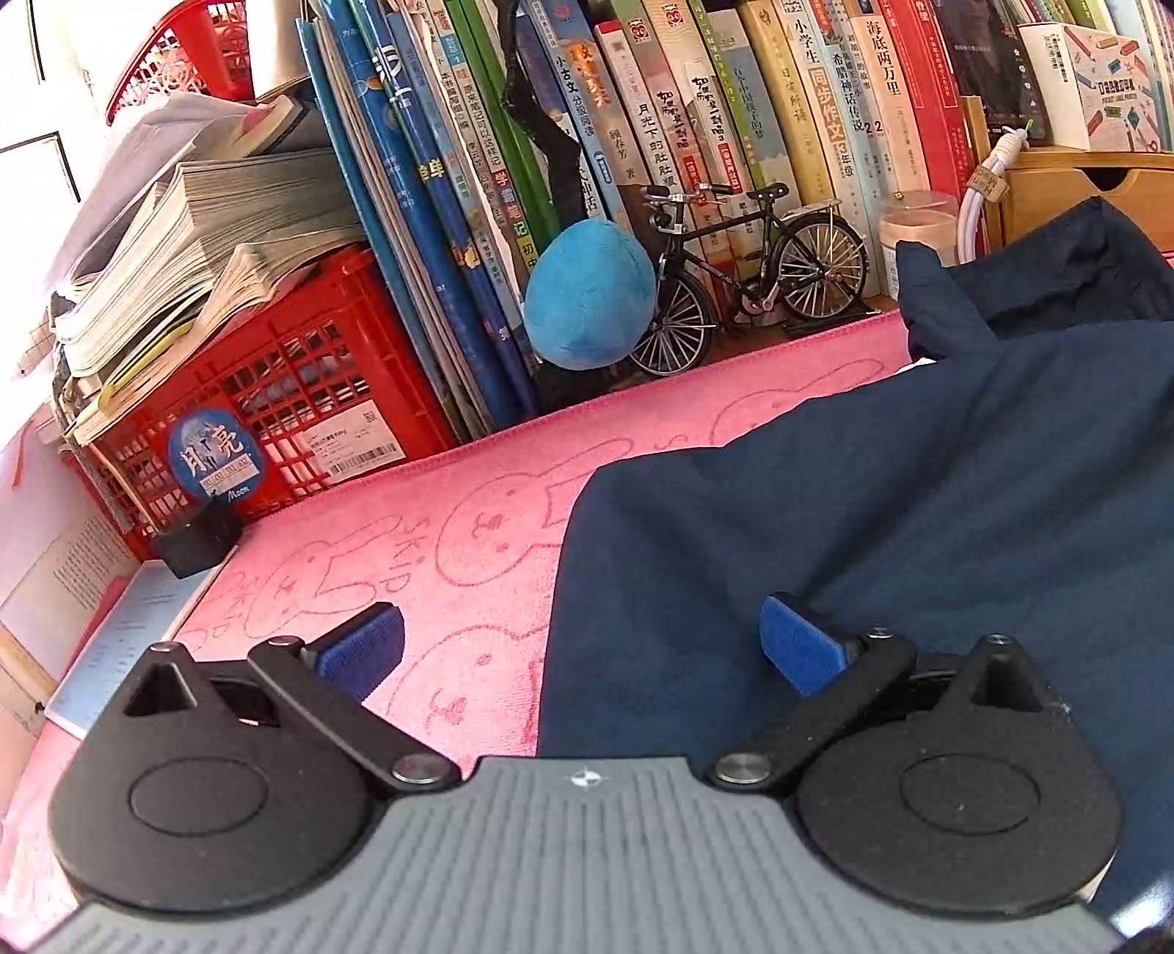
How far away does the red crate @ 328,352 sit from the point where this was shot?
28.4 centimetres
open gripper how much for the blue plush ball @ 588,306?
6.3 centimetres
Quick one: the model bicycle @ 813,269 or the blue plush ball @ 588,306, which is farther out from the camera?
the model bicycle
